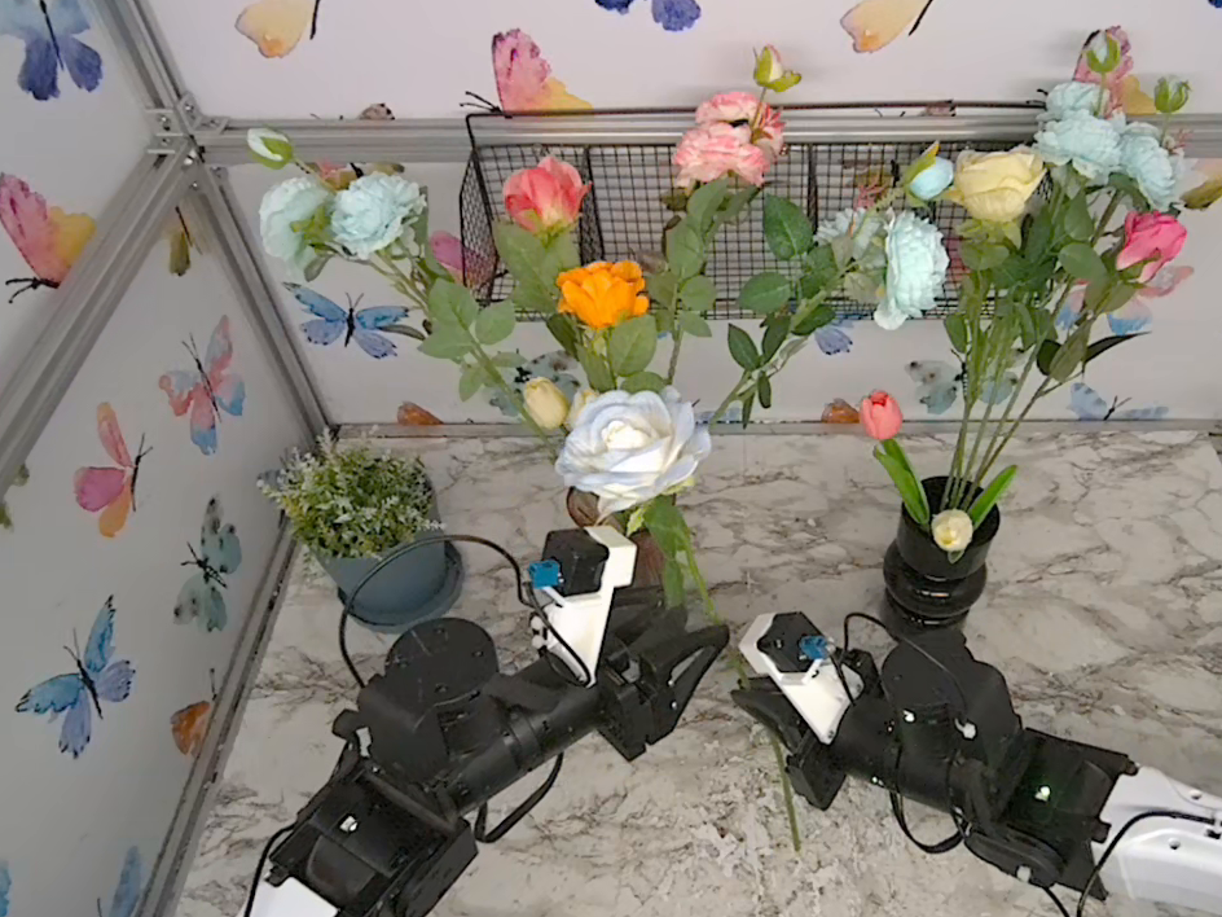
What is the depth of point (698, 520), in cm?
114.7
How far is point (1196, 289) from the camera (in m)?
1.115
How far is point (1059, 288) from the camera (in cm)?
87.5
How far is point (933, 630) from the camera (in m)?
1.026
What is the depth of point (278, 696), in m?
1.000
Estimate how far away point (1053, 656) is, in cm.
102.7
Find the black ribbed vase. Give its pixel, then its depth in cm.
(914, 560), 93.9 cm
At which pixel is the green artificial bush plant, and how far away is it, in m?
(351, 501), 0.933 m
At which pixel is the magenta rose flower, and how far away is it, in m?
(1151, 238), 0.782 m
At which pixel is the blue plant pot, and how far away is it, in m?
(391, 597), 1.017 m
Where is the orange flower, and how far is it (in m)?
(599, 294), 0.814 m
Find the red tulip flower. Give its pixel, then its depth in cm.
(882, 416), 82.3 cm
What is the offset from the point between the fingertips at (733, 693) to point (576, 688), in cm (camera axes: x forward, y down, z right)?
-15.3, -3.0, -9.4
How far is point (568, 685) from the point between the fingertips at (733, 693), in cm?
18.6
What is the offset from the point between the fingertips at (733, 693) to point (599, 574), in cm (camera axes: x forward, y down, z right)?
-17.6, -10.1, -7.7
